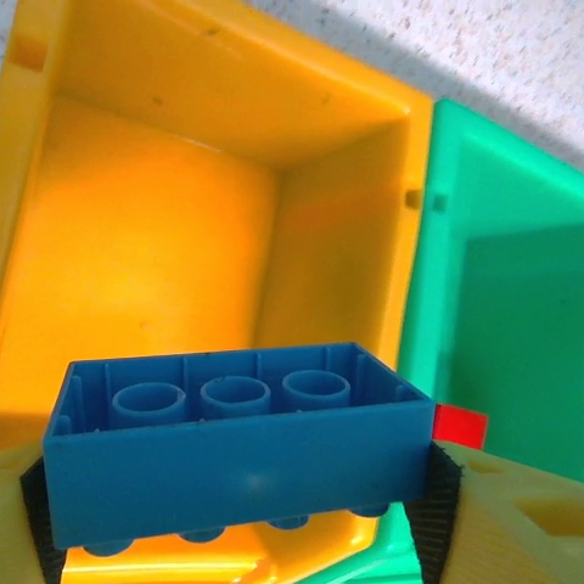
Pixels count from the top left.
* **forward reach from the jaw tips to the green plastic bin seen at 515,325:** 5.1 inches
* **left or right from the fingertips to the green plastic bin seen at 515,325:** right
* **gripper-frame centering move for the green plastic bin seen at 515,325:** right: 5.2 inches / down: 1.7 inches
